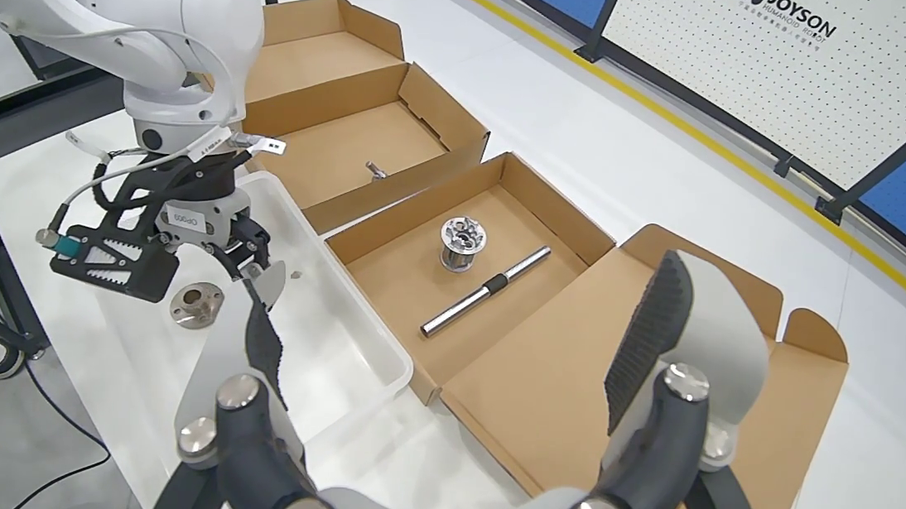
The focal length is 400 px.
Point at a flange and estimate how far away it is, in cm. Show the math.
Pixel: (194, 304)
Edge pixels: (184, 328), (207, 282)
Apparent size = √((207 - 184)² + (328 - 282)²) = 51 px
Actual size ≈ 5.1 cm
Distance = focal length · actual size / apparent size = 400 · 5.1 / 51 = 40.0 cm
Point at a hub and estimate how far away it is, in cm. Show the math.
Pixel: (458, 242)
Edge pixels: (463, 217), (464, 271)
Apparent size = √((464 - 463)² + (271 - 217)²) = 54 px
Actual size ≈ 7.1 cm
Distance = focal length · actual size / apparent size = 400 · 7.1 / 54 = 52.6 cm
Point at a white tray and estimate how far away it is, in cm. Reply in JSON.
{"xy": [342, 332], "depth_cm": 44.5}
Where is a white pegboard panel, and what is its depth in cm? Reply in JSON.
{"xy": [789, 26], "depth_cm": 149.9}
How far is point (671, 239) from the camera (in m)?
0.496
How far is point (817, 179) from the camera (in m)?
1.683
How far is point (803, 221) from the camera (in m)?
1.511
